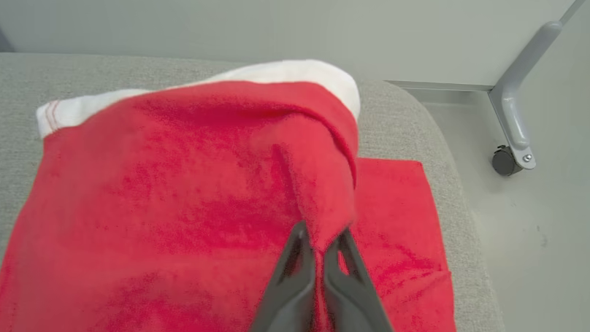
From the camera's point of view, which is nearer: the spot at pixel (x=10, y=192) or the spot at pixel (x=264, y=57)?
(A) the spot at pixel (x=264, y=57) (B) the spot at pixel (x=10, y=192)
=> B
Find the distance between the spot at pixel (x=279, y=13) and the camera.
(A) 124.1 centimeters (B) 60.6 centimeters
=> B
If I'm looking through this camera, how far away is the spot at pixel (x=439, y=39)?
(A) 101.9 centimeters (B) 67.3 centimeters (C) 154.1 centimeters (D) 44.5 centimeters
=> B
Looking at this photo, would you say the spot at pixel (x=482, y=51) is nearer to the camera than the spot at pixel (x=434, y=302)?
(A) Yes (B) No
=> B
